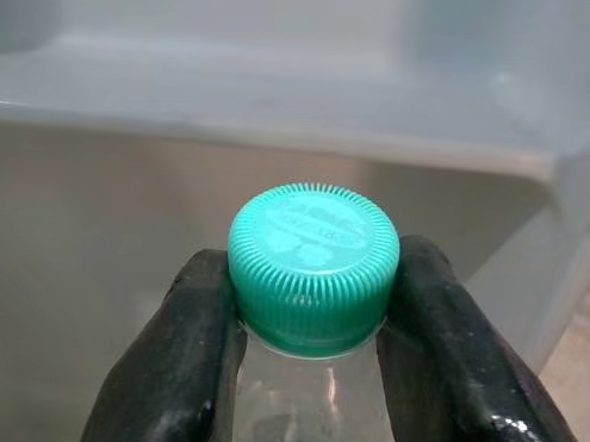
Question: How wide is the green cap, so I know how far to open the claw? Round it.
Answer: 3 cm

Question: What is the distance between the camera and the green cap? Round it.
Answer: 8 cm

